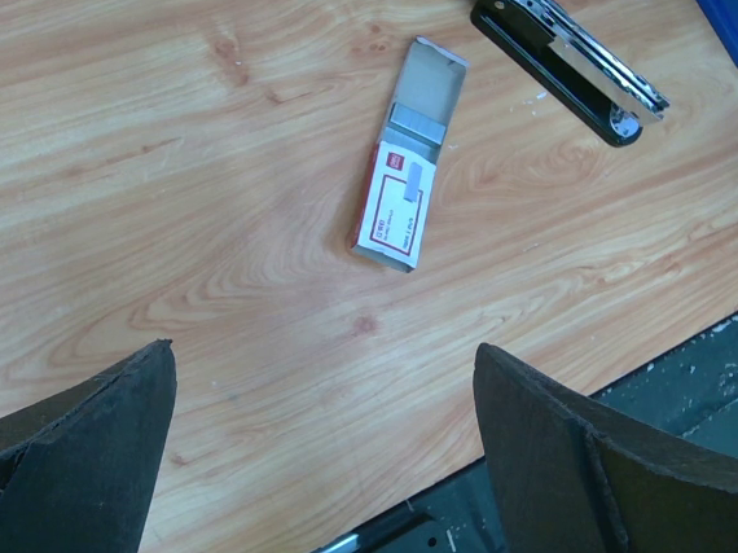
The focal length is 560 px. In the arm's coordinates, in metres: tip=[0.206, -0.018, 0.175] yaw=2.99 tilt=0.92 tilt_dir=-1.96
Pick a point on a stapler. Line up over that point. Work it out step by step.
Stapler: at (610, 96)
Going straight down, the gripper lands at: (231, 316)
Error right in the image ≈ 0.247 m
Error up in the image ≈ 0.146 m
Image right, in the arm's axes = (cos(yaw), sin(yaw)) = (cos(2.99), sin(2.99)) = (-0.989, 0.151)
Image up, in the arm's axes = (-sin(yaw), cos(yaw)) = (-0.151, -0.989)
Move = error right × image right + error up × image up = 0.247 × (-0.989, 0.151) + 0.146 × (-0.151, -0.989) = (-0.266, -0.107) m
Target = tip + move = (0.206, -0.018) + (-0.266, -0.107) = (-0.060, -0.125) m
Length of the move = √((-0.266)² + (-0.107)²) = 0.287 m
Already lined up (within 0.02 m)? 0.287 ≥ 0.02, so no
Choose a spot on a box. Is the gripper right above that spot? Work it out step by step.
Box: at (389, 232)
Going straight down, the gripper lands at: (231, 316)
Error right in the image ≈ 0.084 m
Error up in the image ≈ 0.048 m
Image right, in the arm's axes = (cos(yaw), sin(yaw)) = (cos(2.99), sin(2.99)) = (-0.989, 0.151)
Image up, in the arm's axes = (-sin(yaw), cos(yaw)) = (-0.151, -0.989)
Move = error right × image right + error up × image up = 0.084 × (-0.989, 0.151) + 0.048 × (-0.151, -0.989) = (-0.090, -0.035) m
Target = tip + move = (0.206, -0.018) + (-0.090, -0.035) = (0.116, -0.053) m
Length of the move = √((-0.090)² + (-0.035)²) = 0.097 m
Lined up (within 0.02 m)? 0.097 ≥ 0.02, so no
